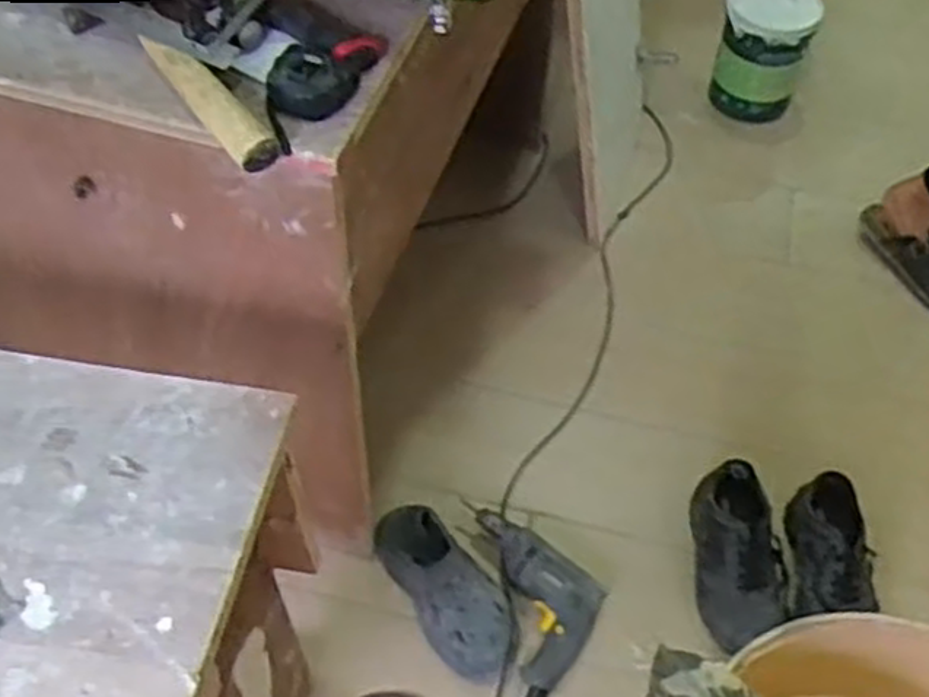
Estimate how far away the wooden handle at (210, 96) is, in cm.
93.1
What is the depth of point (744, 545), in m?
1.416
